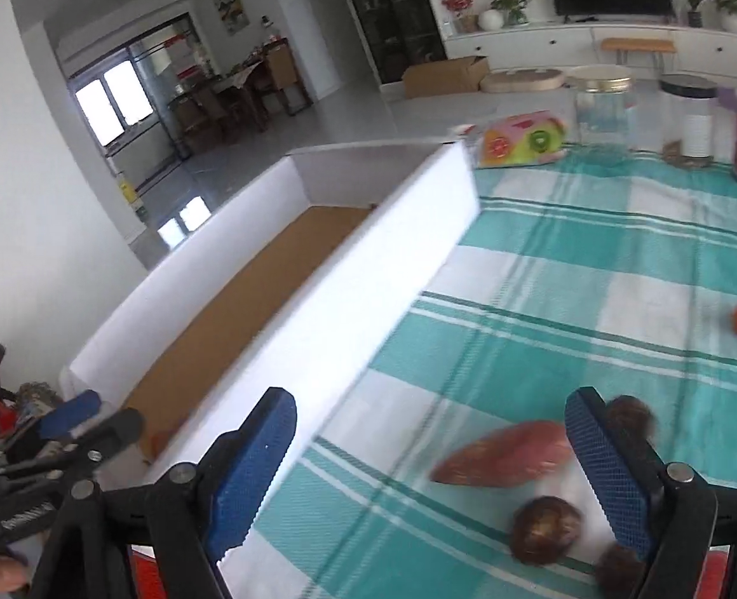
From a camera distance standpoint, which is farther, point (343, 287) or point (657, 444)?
point (343, 287)

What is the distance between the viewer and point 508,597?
16.6 centimetres

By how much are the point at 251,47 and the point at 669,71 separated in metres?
4.52

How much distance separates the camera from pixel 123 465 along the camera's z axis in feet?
1.00

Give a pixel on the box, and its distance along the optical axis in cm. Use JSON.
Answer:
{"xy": [360, 281], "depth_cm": 31.7}

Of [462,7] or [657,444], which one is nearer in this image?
[657,444]

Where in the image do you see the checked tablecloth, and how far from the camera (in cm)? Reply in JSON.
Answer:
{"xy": [549, 281], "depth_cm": 32.9}

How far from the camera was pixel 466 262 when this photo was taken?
0.39 metres

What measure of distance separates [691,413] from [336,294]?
27.5 centimetres

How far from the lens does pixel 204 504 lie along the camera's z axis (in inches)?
2.82

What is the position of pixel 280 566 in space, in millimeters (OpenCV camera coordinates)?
(-72, 193, 233)

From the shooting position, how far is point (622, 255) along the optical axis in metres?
0.31

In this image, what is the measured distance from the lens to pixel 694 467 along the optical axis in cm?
16.5

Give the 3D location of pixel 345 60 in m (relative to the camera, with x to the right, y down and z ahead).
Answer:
(-0.364, -2.830, 4.044)

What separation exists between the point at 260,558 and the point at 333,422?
0.425 ft

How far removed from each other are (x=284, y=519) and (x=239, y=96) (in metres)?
4.53

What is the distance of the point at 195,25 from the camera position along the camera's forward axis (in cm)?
425.7

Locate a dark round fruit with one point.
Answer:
[629, 415]

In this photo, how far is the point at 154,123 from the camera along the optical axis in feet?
14.79

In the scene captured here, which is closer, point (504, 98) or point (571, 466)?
point (571, 466)
